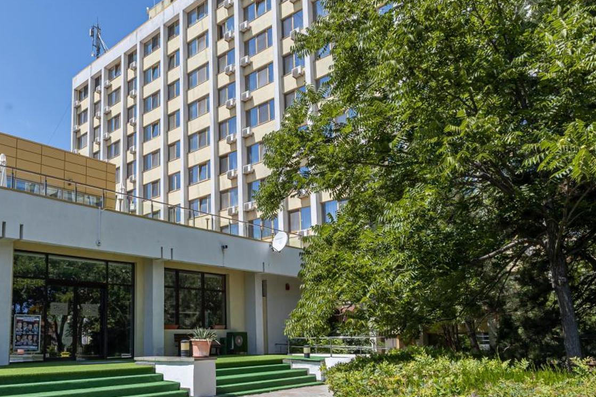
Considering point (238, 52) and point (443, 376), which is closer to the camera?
point (443, 376)

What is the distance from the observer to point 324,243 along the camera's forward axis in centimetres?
1058

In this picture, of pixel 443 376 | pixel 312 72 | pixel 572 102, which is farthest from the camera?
pixel 312 72

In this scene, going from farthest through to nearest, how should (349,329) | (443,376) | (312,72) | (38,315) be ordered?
(312,72) > (38,315) > (349,329) > (443,376)

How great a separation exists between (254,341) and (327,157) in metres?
12.3

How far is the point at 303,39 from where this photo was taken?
10.7 m

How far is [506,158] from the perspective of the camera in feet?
25.8

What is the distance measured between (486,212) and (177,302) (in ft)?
39.4

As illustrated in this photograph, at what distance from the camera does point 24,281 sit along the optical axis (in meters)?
13.5

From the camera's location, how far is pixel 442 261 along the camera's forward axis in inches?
309

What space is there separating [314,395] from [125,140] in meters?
31.2

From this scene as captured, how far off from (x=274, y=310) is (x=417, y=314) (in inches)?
531

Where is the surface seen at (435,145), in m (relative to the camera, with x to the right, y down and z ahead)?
(1.96, -0.74, 7.69)

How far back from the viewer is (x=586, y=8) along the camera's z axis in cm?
836

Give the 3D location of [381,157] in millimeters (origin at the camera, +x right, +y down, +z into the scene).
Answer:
(1491, -720, 9666)

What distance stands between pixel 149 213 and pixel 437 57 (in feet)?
36.5

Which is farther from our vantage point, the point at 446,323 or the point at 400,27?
the point at 446,323

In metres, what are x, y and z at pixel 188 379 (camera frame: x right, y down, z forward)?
(-2.61, 4.32, 11.37)

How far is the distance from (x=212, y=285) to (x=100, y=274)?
5001mm

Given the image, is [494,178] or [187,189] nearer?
[494,178]

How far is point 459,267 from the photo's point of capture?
794 centimetres

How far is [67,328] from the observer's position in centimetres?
1445

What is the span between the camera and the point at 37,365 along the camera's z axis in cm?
1184
